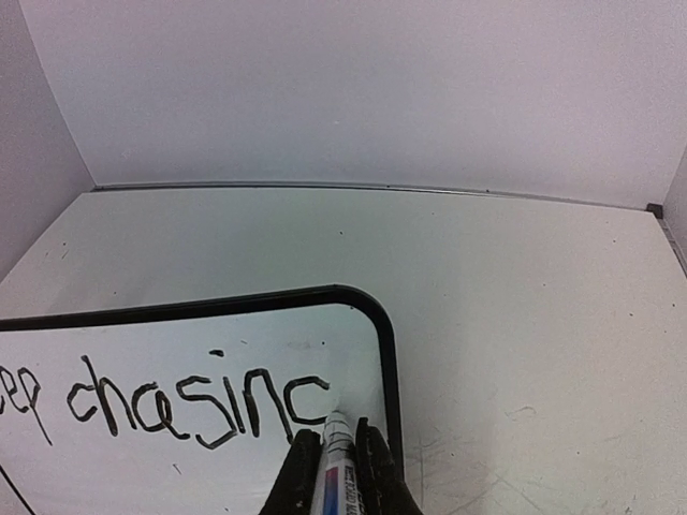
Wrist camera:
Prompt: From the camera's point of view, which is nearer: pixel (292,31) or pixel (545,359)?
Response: Closer: pixel (545,359)

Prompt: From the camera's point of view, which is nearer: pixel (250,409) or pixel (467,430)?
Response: Closer: pixel (250,409)

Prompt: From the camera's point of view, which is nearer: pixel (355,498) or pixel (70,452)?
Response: Closer: pixel (355,498)

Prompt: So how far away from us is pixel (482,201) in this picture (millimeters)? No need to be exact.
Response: 487 mm or so.

